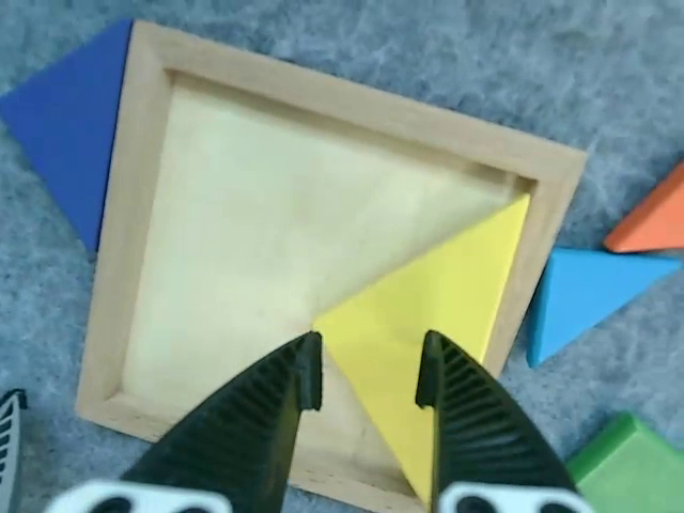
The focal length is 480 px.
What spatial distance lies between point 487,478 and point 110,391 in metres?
0.12

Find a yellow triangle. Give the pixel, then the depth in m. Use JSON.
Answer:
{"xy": [449, 293], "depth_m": 0.134}

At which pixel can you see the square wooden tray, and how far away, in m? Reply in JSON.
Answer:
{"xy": [347, 104], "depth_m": 0.129}

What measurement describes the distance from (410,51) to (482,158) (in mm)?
34

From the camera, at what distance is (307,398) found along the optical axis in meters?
0.11

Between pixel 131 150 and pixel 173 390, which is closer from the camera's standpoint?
pixel 131 150

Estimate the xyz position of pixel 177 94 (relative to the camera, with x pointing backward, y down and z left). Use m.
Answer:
(-0.136, -0.046, 0.050)

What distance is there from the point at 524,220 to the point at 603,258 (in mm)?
24

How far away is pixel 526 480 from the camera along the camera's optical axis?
0.258 feet

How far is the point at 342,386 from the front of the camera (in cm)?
15.1

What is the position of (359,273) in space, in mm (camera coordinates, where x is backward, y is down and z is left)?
(-142, 5, -1)

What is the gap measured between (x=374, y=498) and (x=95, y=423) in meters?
0.10

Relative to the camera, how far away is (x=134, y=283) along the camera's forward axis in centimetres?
14.7

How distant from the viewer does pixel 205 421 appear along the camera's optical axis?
3.50 inches

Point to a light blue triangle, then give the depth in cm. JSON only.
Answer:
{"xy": [577, 293], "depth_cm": 13.1}

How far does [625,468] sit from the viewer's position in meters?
0.14

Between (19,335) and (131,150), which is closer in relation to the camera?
(131,150)

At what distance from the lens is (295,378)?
105 mm

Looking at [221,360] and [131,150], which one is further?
[221,360]

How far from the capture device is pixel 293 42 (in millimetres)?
130
